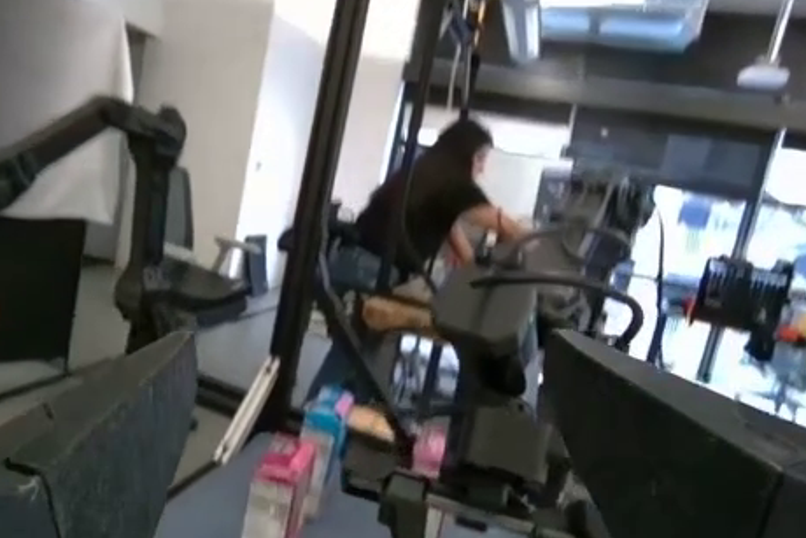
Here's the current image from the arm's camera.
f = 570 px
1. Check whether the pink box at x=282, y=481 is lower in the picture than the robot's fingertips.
yes
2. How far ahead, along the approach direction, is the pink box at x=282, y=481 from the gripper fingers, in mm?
271 mm
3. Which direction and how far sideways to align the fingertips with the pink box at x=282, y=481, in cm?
5.0 cm to the left
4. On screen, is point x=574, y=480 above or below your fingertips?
below
